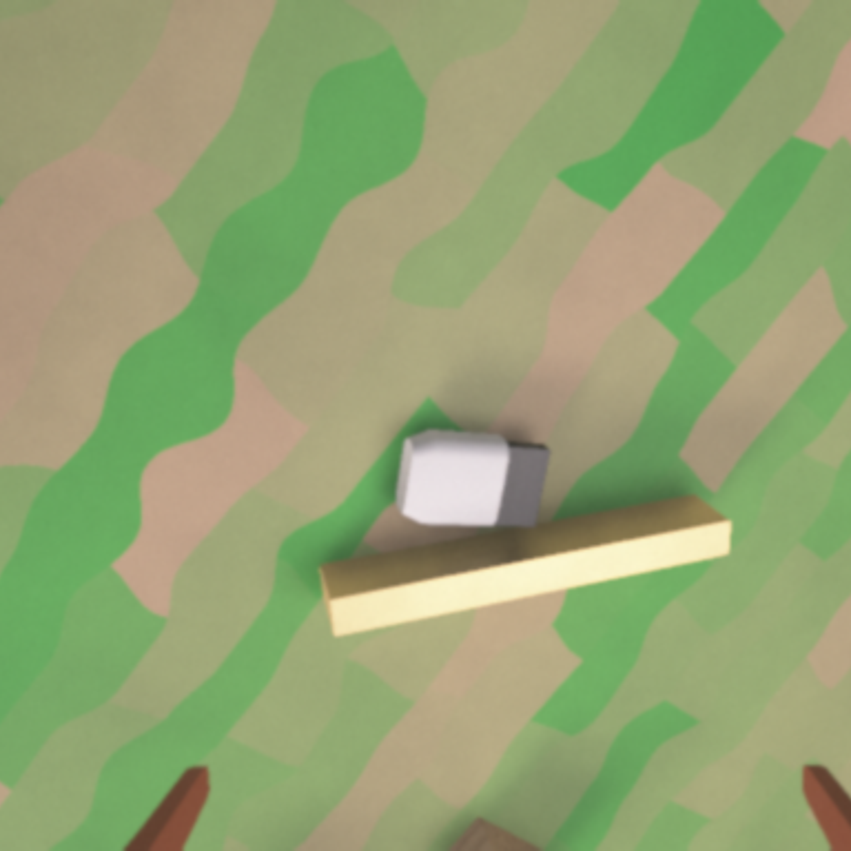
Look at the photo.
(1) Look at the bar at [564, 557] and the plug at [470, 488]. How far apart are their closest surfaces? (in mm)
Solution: 5 mm
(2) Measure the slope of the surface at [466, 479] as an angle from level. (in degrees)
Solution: 0 deg
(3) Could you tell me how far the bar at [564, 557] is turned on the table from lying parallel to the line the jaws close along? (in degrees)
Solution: 1 deg
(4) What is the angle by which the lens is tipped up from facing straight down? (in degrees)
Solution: 24 deg
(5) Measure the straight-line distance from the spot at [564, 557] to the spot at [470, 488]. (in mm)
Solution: 34 mm
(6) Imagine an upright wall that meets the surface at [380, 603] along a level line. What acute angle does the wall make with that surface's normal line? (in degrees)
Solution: 1 deg
